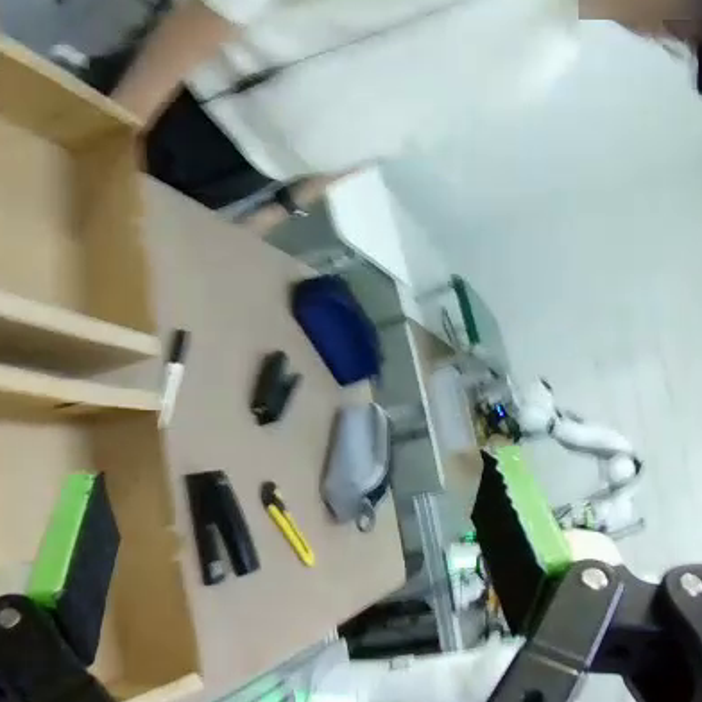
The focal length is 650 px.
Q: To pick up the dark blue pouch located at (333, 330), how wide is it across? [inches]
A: about 4.3 in
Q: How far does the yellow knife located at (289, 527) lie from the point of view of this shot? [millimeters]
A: about 817 mm
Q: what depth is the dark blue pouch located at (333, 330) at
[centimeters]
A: about 107.3 cm
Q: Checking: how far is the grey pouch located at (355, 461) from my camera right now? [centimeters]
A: about 96.4 cm
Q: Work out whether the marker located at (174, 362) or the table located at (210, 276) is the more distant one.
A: the table
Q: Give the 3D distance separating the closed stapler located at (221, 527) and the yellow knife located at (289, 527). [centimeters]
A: about 17.9 cm
